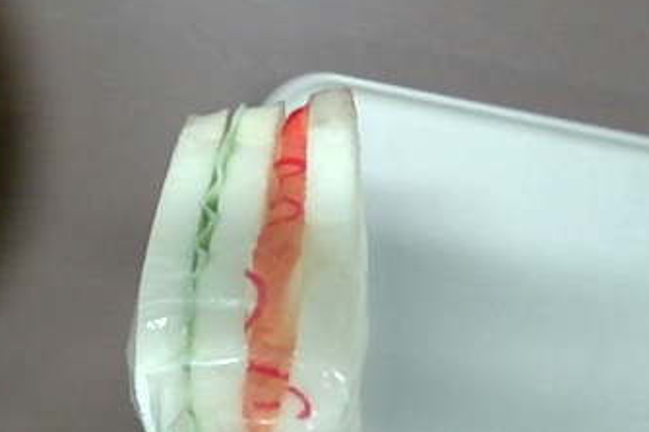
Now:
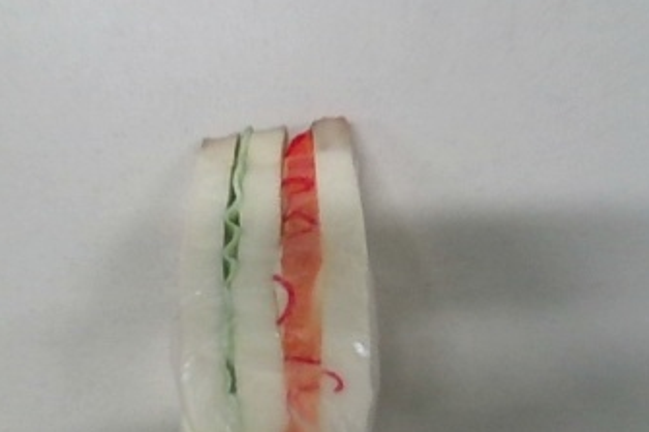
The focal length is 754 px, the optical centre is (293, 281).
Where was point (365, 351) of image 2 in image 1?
moved
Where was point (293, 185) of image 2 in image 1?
moved
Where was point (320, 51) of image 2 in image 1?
[553, 222]
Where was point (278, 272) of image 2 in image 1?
moved
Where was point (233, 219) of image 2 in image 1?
moved
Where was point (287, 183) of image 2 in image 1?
moved
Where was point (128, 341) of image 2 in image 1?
[382, 367]
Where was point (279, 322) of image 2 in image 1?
moved
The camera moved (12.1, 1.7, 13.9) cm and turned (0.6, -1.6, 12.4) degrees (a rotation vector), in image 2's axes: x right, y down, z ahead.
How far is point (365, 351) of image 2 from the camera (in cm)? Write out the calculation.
In image 1: it moved, so can't triangulate
Depth ~ 18.4 cm
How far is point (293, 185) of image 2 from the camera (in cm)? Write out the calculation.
In image 1: it moved, so can't triangulate
Depth ~ 21.2 cm
